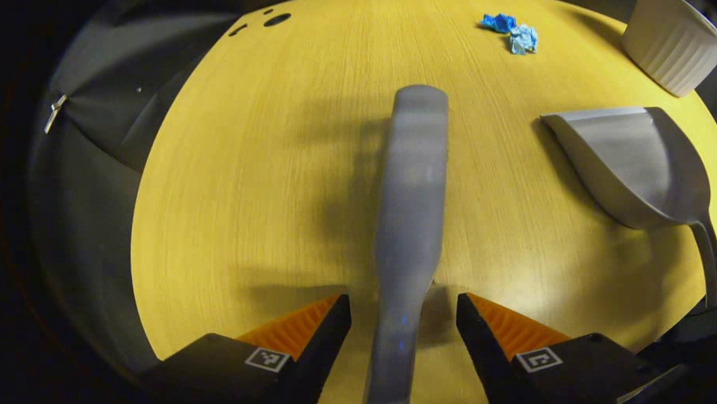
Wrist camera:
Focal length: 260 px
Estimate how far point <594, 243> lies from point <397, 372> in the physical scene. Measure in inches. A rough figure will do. 7 in
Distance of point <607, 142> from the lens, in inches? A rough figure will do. 6 in
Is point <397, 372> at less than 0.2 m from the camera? yep
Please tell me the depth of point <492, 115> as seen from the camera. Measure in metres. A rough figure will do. 0.18 m
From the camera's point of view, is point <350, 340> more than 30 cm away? nope
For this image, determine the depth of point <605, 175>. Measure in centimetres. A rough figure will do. 11 cm
